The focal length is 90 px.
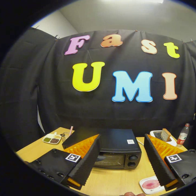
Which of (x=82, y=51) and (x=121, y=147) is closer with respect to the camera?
(x=121, y=147)

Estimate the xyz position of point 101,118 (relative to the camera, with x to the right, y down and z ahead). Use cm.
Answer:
(2.3, 20.3, 73.8)

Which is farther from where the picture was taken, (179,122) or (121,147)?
(179,122)

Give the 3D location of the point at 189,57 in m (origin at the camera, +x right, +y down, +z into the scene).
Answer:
(0.941, -0.571, 0.451)

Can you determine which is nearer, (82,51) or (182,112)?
(182,112)

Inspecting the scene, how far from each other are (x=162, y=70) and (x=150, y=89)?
0.876 ft

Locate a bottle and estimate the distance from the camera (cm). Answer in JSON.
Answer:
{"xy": [182, 135], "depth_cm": 32.1}

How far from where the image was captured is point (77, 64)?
2.628ft

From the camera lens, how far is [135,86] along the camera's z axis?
679mm

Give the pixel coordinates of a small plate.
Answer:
[150, 184]

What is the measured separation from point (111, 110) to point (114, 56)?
564 mm

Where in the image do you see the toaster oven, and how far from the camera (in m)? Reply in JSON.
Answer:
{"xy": [115, 149], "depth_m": 0.281}

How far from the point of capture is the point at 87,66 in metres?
0.785

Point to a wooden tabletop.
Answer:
[115, 179]

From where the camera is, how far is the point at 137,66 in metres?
0.679

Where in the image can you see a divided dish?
(52, 138)

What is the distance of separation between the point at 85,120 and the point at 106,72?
525 millimetres

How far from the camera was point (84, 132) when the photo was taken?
0.441 m

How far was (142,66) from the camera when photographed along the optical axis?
2.194 feet

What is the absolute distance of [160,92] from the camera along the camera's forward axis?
62.7 centimetres

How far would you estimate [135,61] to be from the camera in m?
0.683

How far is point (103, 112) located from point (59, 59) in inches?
32.83
